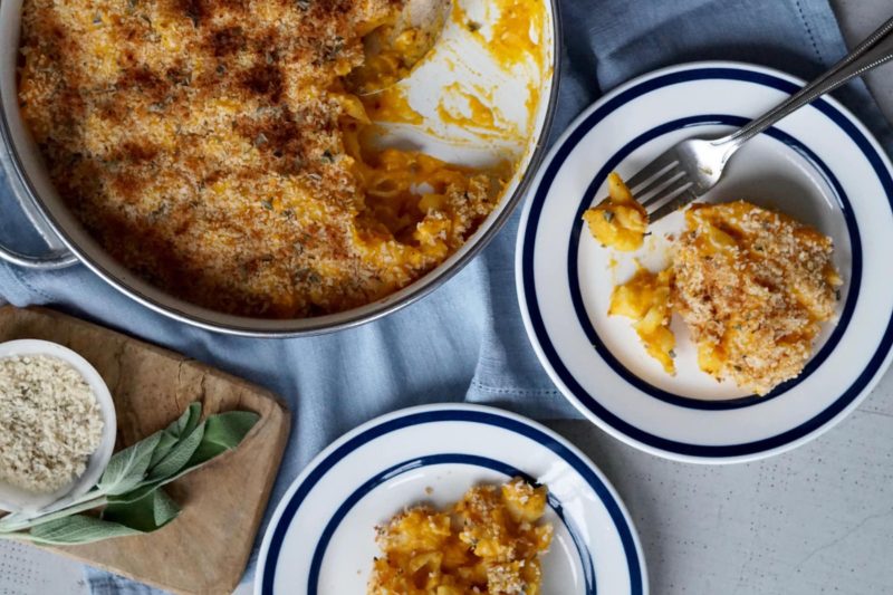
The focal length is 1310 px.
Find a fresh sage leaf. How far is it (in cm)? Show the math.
Location: (78, 530)
Endpoints: (29, 534), (141, 531)
Apparent span = √((141 − 29)² + (534 − 531)²) = 112 px
Actual span ≈ 6.2 cm
Depth = focal length × actual span / apparent span = 1310 × 6.2 / 112 = 72.5 cm
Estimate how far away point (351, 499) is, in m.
0.739
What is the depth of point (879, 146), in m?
0.707
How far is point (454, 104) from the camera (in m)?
0.719
